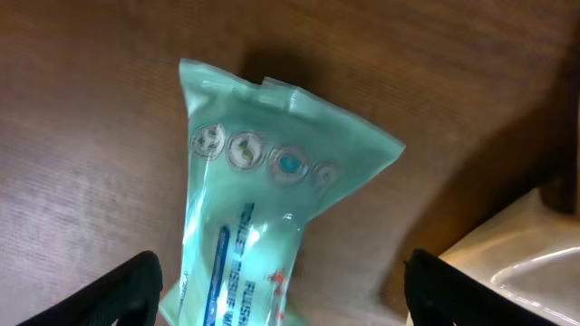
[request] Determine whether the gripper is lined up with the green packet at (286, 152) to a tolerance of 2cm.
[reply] Nope
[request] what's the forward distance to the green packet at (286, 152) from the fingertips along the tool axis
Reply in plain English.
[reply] Projected onto the approach axis, the distance from the fingertips to the green packet at (286, 152) comes to 2.0cm.
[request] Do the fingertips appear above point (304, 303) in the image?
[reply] Yep.
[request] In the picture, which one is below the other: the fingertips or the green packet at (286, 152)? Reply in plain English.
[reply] The fingertips appear below the green packet at (286, 152) in the picture.
